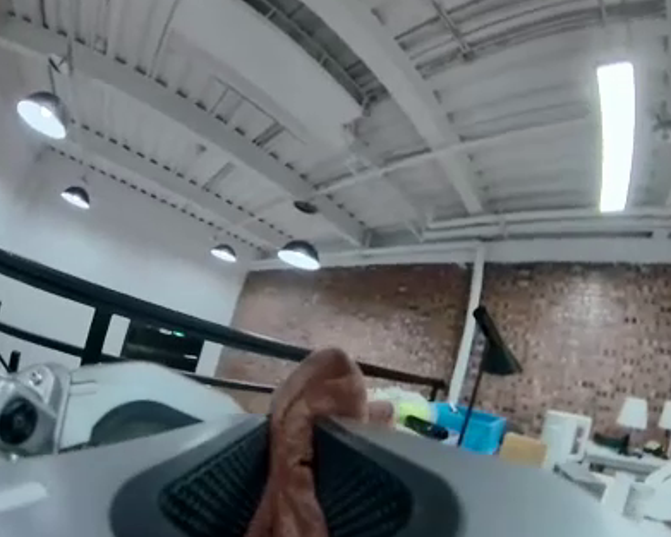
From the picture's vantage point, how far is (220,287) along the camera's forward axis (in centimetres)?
541.9

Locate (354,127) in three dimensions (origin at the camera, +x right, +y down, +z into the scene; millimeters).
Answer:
(205, -1316, 2323)

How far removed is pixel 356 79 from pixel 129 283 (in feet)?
16.606

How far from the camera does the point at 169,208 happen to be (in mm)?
4601

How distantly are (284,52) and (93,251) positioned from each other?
481.7 centimetres

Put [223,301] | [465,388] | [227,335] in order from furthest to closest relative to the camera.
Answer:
[223,301]
[465,388]
[227,335]

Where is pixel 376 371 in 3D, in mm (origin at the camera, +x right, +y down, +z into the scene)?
(303, 711, 1735)

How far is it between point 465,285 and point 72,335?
6125 mm

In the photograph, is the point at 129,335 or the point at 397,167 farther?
the point at 129,335

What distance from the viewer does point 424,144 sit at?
2362mm

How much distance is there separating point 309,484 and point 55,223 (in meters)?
5.971

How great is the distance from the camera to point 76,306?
10.017ft

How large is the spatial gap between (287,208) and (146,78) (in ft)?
8.652

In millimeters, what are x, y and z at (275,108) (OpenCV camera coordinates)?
(-499, -1471, 2148)

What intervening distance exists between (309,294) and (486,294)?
9.773 feet

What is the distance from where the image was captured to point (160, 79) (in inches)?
78.36

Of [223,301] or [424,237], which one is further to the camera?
[223,301]

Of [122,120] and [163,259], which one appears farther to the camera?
[163,259]

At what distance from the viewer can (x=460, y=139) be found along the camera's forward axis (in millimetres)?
2190

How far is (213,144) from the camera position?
257.2cm

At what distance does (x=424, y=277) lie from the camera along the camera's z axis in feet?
11.343

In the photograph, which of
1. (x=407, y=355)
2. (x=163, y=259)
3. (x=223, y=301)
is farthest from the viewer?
(x=223, y=301)

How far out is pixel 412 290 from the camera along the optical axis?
3.488 meters
